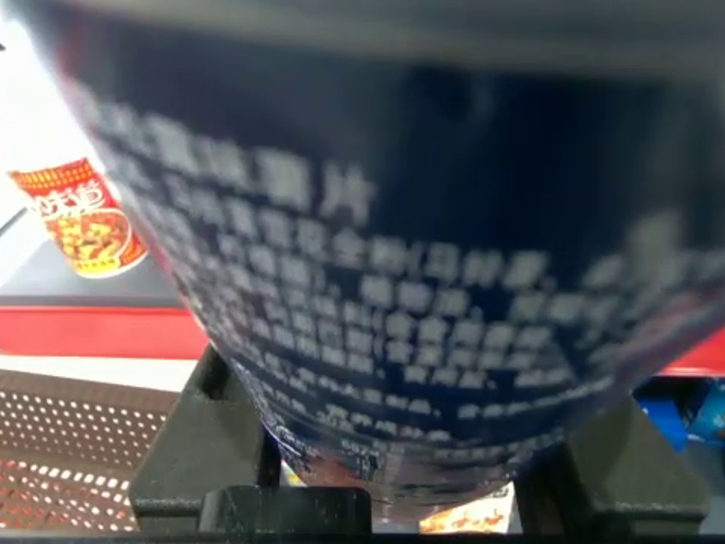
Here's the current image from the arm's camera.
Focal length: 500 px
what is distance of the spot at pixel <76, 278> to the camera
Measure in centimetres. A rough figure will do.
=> 41
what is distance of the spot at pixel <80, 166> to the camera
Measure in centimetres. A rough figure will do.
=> 34
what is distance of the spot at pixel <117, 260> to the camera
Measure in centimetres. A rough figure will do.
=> 40
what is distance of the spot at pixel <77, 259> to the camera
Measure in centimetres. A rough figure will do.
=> 40
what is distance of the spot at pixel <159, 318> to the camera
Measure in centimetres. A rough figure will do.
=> 37
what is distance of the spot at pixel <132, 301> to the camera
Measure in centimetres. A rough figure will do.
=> 38
